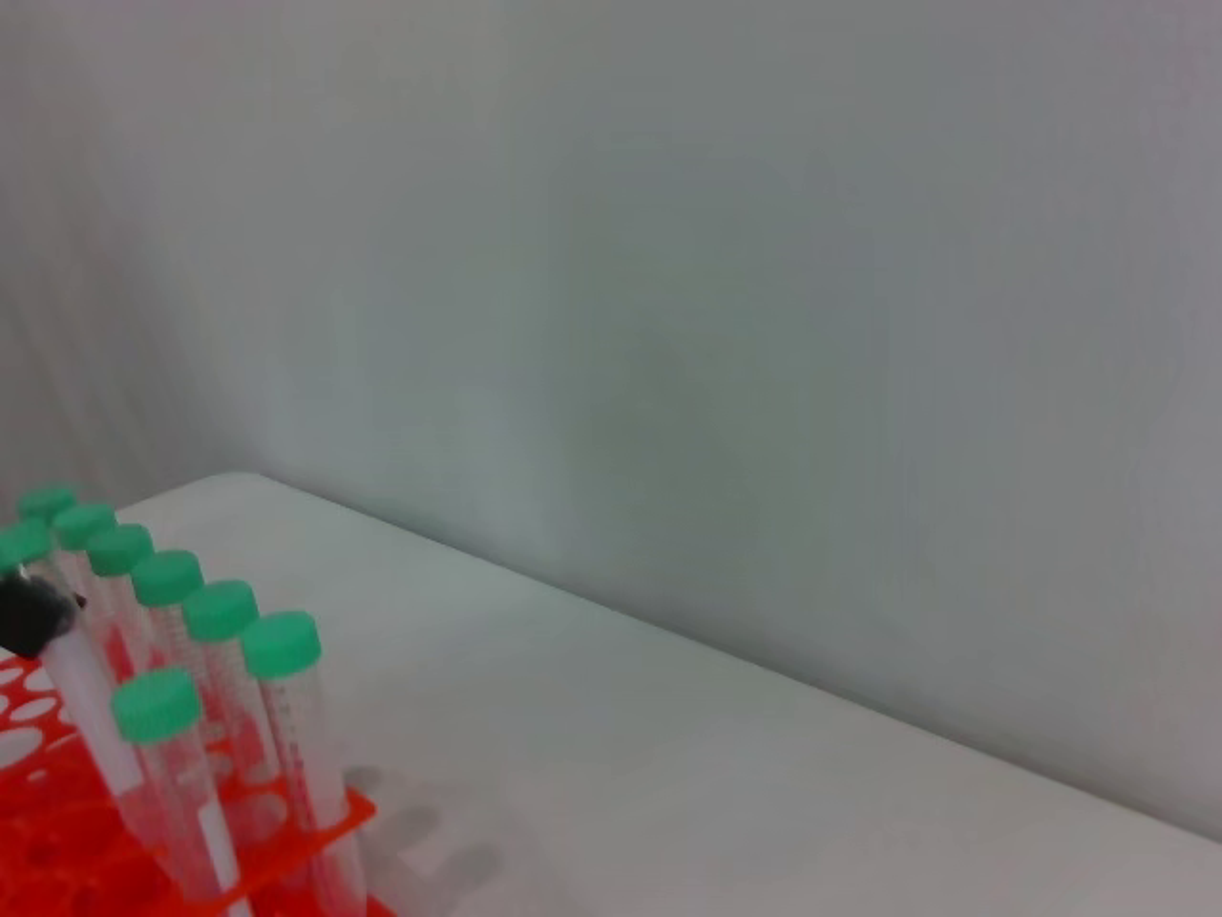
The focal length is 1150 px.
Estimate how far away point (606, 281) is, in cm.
51.3
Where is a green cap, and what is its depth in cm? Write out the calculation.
Pixel: (155, 705)
Opposite edges: (145, 675), (166, 738)
Size in pixels = √((166 - 145)² + (738 - 675)²) = 66 px
Physical size ≈ 1.8 cm
Distance from the camera = focal length × physical size / size in pixels = 1150 × 1.8 / 66 = 31.4 cm
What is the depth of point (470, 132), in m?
0.535
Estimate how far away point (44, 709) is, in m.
0.452
